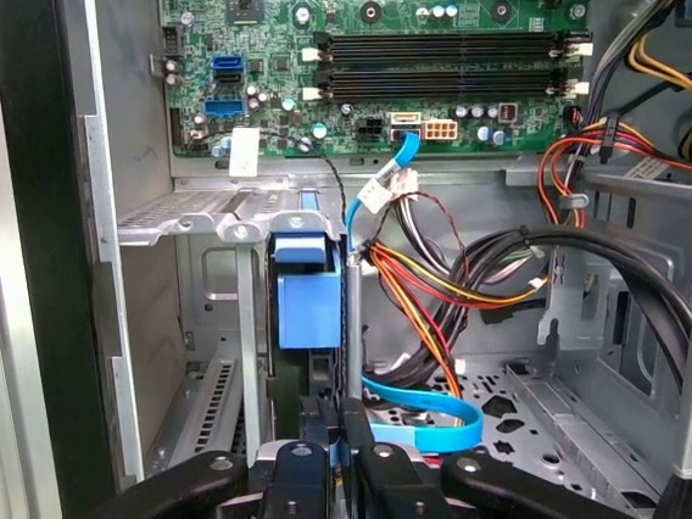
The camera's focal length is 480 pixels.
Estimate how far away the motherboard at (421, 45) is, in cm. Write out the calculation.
True span ≈ 23.1 cm
Endpoints: (165, 45), (580, 45)
Span in the image = 580 - 165 = 415 px
Distance = focal length · true span / span in the image = 480 · 23.1 / 415 = 26.7 cm
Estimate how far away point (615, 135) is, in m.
0.252
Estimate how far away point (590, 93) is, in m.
0.284
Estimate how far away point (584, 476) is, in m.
0.228
